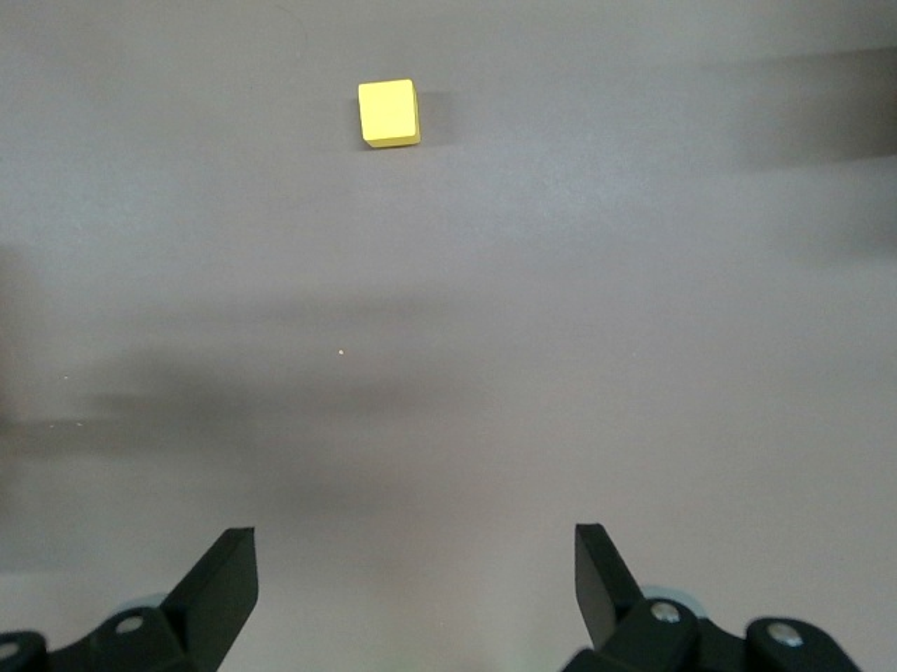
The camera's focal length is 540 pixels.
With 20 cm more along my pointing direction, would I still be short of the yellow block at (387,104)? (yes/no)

Yes.

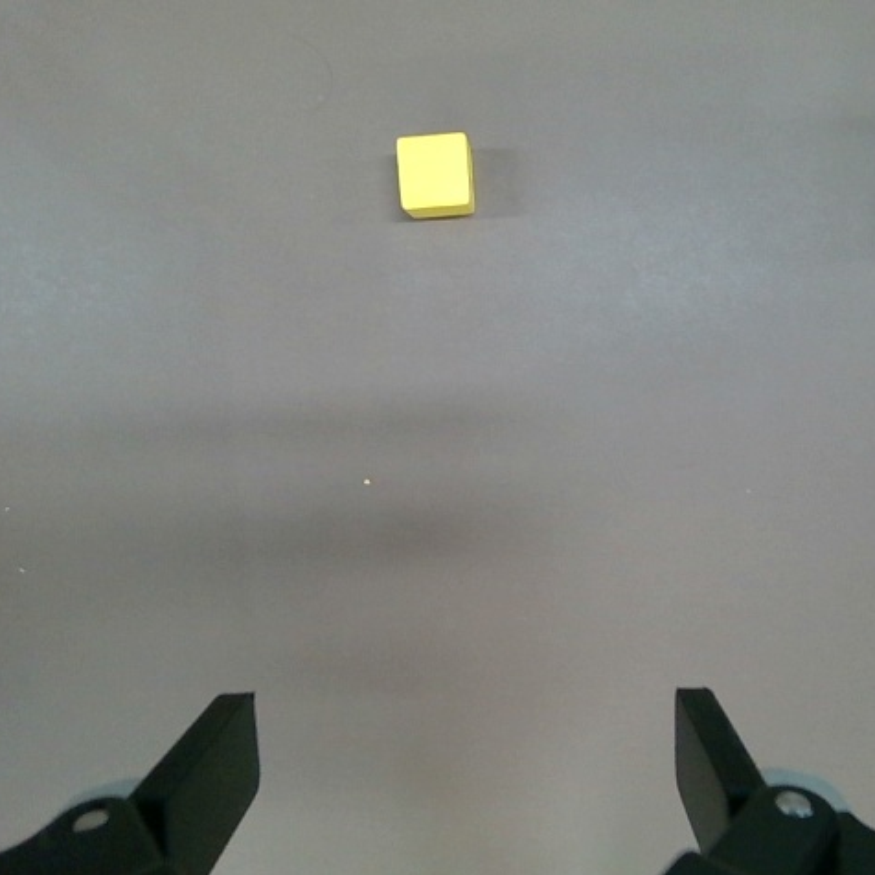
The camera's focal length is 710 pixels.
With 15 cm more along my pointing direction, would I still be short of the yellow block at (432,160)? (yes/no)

Yes.

